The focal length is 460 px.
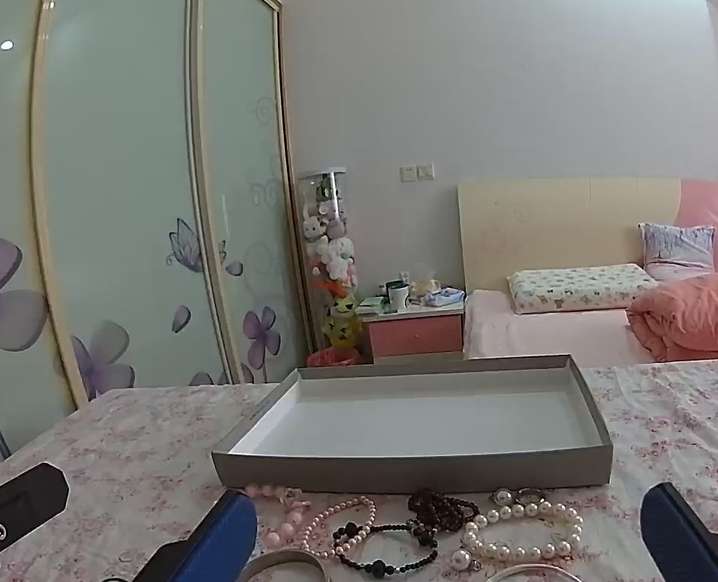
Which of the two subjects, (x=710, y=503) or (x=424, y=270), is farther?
(x=424, y=270)

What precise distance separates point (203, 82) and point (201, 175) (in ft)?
1.288

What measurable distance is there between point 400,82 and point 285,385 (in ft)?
7.135

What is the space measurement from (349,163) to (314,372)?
6.729ft

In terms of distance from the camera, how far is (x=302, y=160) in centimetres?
251.1

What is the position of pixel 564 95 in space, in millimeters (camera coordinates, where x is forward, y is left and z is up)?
(2113, -1011, 1068)

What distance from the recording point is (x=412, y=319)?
2.136 metres

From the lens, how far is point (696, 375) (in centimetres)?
43.3

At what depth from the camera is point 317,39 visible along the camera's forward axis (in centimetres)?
237.5

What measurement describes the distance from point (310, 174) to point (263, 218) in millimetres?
318

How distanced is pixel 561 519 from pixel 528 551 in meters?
0.045

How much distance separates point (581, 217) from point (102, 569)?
234.8 centimetres

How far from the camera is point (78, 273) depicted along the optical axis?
110.9 cm

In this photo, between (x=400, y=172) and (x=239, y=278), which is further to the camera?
(x=400, y=172)

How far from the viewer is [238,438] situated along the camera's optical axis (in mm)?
422

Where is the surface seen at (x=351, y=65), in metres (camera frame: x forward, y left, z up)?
(2.358, 0.089, 1.249)

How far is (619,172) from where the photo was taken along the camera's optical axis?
2.102 m

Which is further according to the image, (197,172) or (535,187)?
(535,187)

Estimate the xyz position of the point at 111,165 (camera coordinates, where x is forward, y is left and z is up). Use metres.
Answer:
(1.254, 0.776, 0.405)

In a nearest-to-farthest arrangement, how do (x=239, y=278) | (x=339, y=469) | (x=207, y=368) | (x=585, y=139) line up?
(x=339, y=469)
(x=207, y=368)
(x=239, y=278)
(x=585, y=139)

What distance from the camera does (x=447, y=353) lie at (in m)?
2.117

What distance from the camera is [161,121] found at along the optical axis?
4.882 feet

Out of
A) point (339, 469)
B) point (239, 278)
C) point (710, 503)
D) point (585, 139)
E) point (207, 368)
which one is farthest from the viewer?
point (585, 139)
